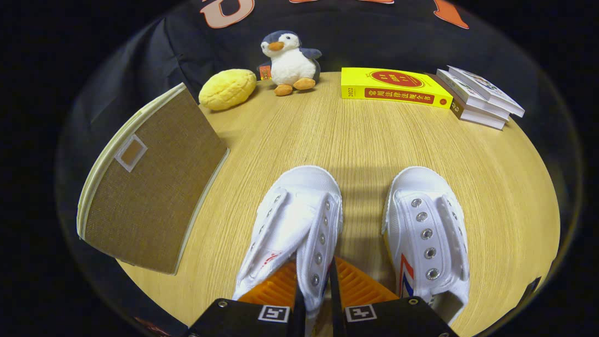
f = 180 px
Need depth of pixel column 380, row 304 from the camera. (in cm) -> around 5.2 cm
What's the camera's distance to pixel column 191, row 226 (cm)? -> around 23.0 cm
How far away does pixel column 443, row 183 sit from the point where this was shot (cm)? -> around 14.0 cm
